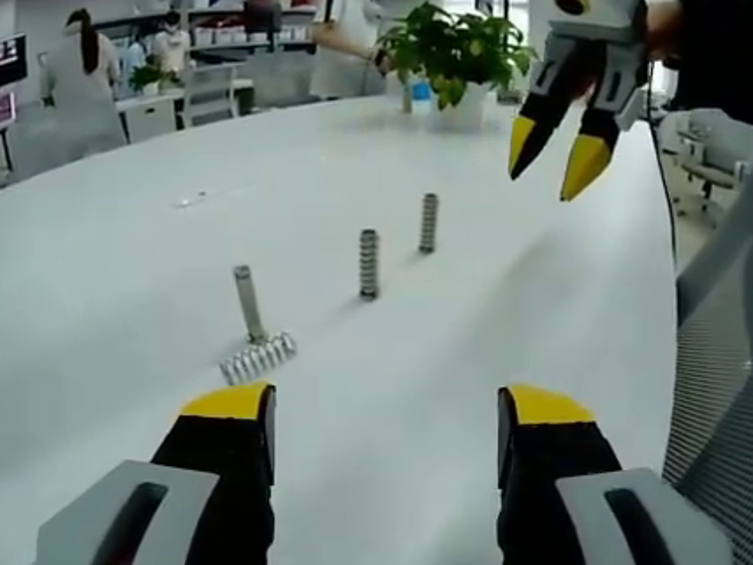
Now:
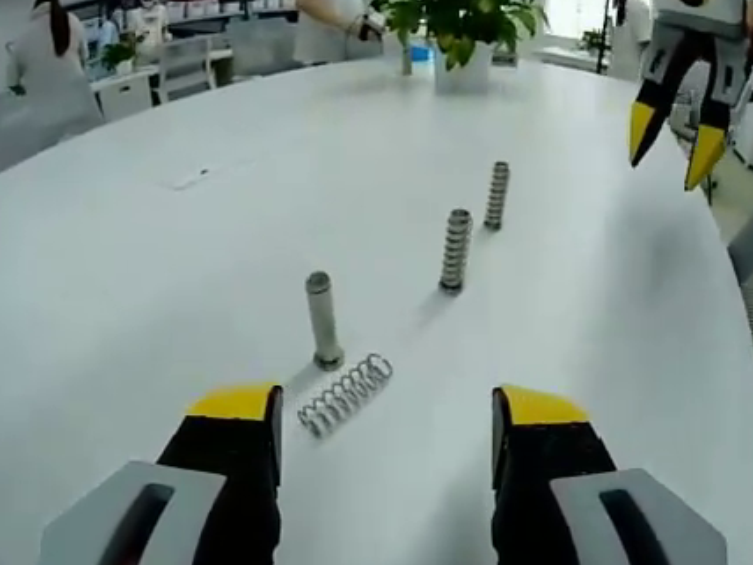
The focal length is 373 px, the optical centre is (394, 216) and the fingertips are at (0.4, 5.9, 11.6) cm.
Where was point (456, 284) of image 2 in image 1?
[372, 291]
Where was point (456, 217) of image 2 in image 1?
[366, 235]
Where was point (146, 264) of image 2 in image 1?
[148, 262]
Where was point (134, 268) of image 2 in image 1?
[138, 264]
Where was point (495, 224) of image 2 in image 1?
[428, 247]
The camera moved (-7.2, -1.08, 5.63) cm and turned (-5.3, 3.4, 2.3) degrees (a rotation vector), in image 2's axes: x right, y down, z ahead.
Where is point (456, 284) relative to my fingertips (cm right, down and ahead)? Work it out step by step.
In image 1: (372, 291)
Lens distortion: small
With the camera's turn undone = (372, 291) rotated by (5.3, -3.4, -2.3) degrees = (352, 257)
Parallax in x = 352 - 456 = -104 px
Pixels from centre = 352 - 394 = -42 px
Depth = (focal length * move right - pixels from centre * move ahead) / parallax = (373 * (-7.2) - (-42) * 5.63) / (-104) = (-2685.6 - (-236.46)) / (-104) = -2449.14 / (-104) = 23.5 cm
Right of the camera = (x - centre x) * depth / focal length = (456 - 394) * 23.5 / 373 = 3.9 cm
Down from the camera = (y - centre y) * depth / focal length = (284 - 216) * 23.5 / 373 = 4.3 cm
From the fingertips = (right, down, depth) - fingertips = (3.9, 4.3, 23.5) - (0.4, 5.9, 11.6) = (3.5, -1.6, 11.9) cm
If I closed now, would that point be between the fingertips? no
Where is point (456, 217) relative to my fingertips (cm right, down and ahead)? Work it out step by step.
In image 1: (366, 235)
Lens distortion: small
With the camera's turn undone = (366, 235) rotated by (5.3, -3.4, -2.3) degrees = (344, 202)
Parallax in x = 344 - 456 = -112 px
Pixels from centre = 344 - 394 = -50 px
Depth = (focal length * move right - pixels from centre * move ahead) / parallax = (373 * (-7.2) - (-50) * 5.63) / (-112) = (-2685.6 - (-281.5)) / (-112) = -2404.1 / (-112) = 21.5 cm
Right of the camera = (x - centre x) * depth / focal length = (456 - 394) * 21.5 / 373 = 3.6 cm
Down from the camera = (y - centre y) * depth / focal length = (217 - 216) * 21.5 / 373 = 0.1 cm
From the fingertips = (right, down, depth) - fingertips = (3.6, 0.1, 21.5) - (0.4, 5.9, 11.6) = (3.2, -5.8, 9.9) cm
If I closed now, would that point be between the fingertips? no
